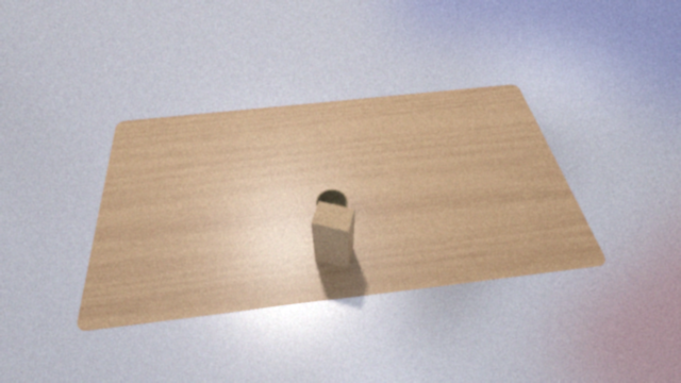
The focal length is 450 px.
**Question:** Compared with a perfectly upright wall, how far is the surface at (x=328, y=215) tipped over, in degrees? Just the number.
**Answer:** 90

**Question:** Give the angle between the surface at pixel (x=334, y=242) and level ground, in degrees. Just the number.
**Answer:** 90

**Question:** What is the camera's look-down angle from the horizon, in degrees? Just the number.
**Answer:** 56

